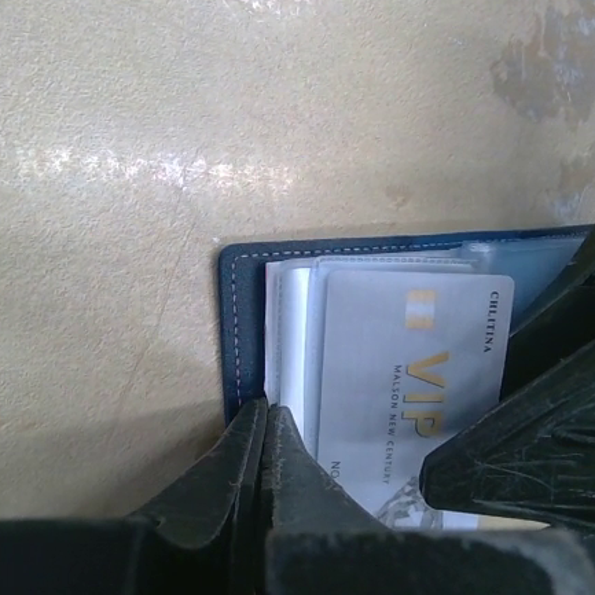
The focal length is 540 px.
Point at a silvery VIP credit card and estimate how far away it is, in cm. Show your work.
Position in the image: (414, 340)
Edge pixels: (408, 481), (421, 274)
Size in pixels = √((421 − 408)² + (481 − 274)²) = 207 px
Physical size ≈ 6.5 cm
Depth = focal length × physical size / size in pixels = 540 × 6.5 / 207 = 17.0 cm
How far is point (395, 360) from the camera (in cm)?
15.6
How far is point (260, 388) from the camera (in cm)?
15.1
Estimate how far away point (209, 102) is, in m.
0.13
